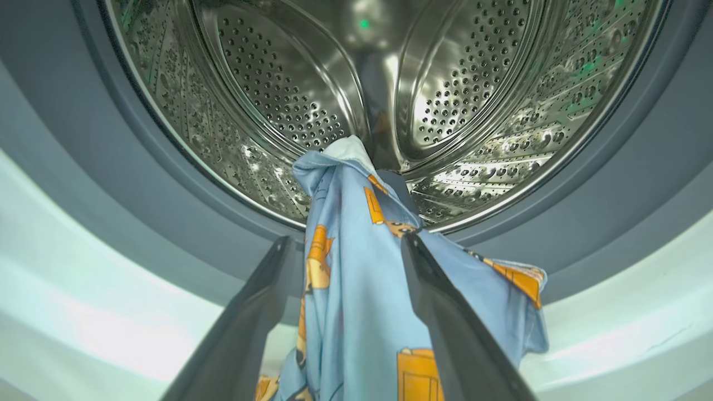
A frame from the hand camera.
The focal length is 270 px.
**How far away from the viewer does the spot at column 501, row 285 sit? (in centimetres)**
It's 13.7cm away.

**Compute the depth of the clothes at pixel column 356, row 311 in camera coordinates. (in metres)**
About 0.139m from the camera.

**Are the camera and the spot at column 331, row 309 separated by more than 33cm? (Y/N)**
N.

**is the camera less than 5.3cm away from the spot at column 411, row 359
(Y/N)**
N.

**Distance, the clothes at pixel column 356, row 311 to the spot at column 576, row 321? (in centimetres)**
About 15.1cm apart.

